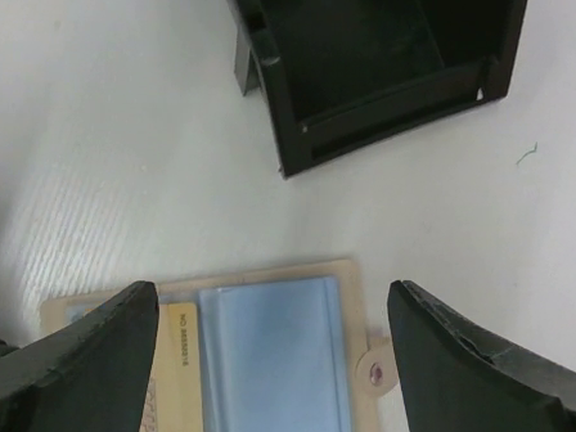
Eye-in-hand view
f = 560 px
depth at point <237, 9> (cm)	21.8
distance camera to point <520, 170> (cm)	30.8
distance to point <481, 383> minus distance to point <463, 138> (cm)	-22.2
